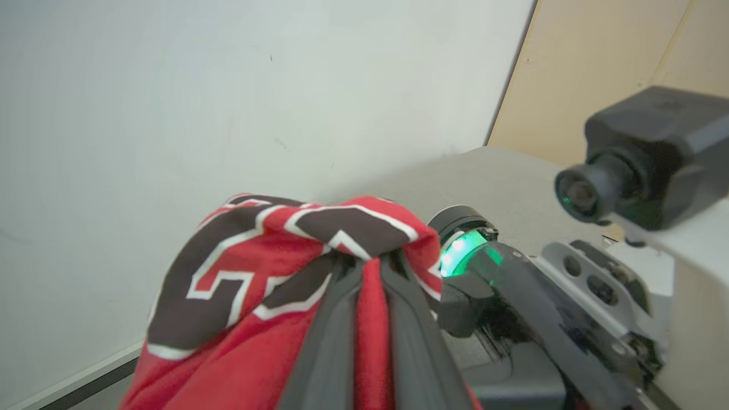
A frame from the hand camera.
From the camera's viewpoint, is the spot at pixel (513, 227) closer in than the spot at pixel (194, 52)? no
Distance to the spot at pixel (596, 73) exceeds distance to the spot at pixel (172, 52) by how much? 82.0 cm
The spot at pixel (194, 52) and the spot at pixel (571, 140): distance? 160.6 cm
How far back from the lens is the spot at pixel (479, 15)? 101.5 cm
farther from camera: the spot at pixel (209, 81) than the spot at pixel (571, 140)? no
how far is the spot at pixel (172, 52) from the spot at pixel (513, 227) in real life 71.5 cm
